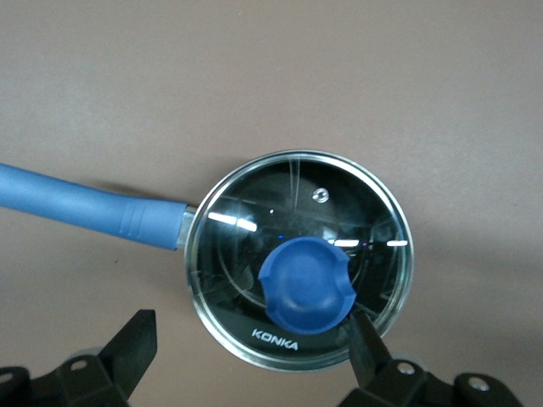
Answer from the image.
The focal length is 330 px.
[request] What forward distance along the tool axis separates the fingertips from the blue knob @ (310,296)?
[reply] Around 4.2 cm forward.
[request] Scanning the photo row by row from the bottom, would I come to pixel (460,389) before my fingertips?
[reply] Yes.
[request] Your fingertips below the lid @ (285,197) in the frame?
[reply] Yes.
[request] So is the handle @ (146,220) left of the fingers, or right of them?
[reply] Left!
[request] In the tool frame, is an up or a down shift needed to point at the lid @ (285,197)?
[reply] Move the gripper up.
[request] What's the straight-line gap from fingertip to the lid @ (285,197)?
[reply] The lid @ (285,197) is 12.7 cm away.
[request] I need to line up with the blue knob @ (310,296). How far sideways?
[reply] It comes to 3.3 cm to the right.
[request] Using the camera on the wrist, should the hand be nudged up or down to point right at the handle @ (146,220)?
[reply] Up, as the camera sees it.
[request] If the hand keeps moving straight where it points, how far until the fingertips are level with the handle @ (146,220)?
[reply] About 8.3 cm, forward only.
